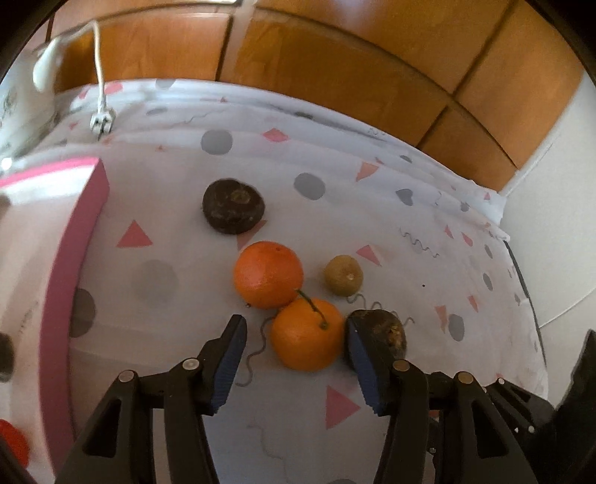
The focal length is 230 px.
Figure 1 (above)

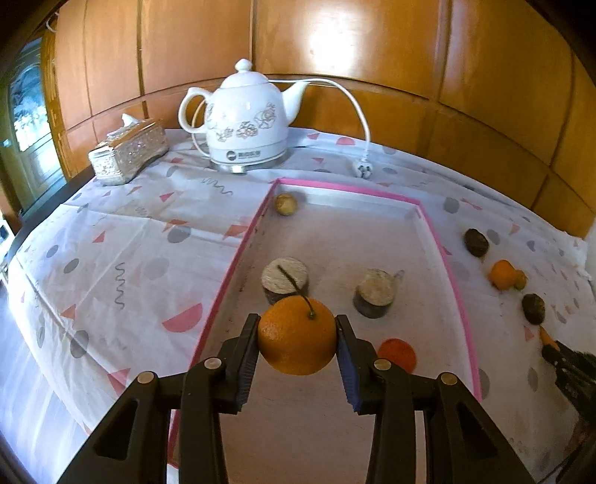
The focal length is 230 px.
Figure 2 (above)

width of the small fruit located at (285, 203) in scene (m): 0.027
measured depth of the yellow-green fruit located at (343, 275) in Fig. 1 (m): 0.147
